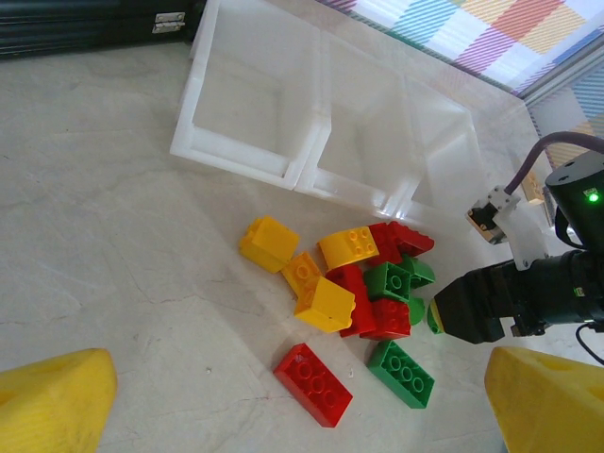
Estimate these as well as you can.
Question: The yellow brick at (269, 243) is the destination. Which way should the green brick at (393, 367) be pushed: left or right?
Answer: left

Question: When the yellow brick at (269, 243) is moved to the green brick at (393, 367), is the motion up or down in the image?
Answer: down

